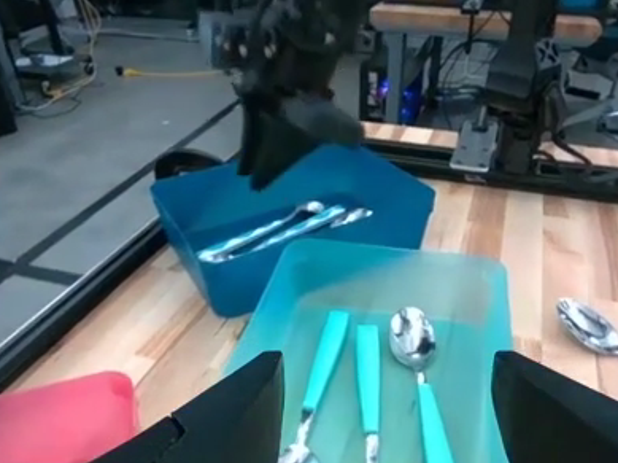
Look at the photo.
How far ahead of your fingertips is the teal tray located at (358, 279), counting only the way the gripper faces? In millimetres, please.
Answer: ~334 mm
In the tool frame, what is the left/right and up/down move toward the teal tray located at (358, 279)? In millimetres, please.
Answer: 4 mm to the right and 95 mm down
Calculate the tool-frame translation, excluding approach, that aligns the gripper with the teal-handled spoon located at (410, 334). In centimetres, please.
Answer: 4.6 cm to the right and 12.6 cm down
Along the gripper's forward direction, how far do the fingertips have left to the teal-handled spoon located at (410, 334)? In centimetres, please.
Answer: ~28.5 cm
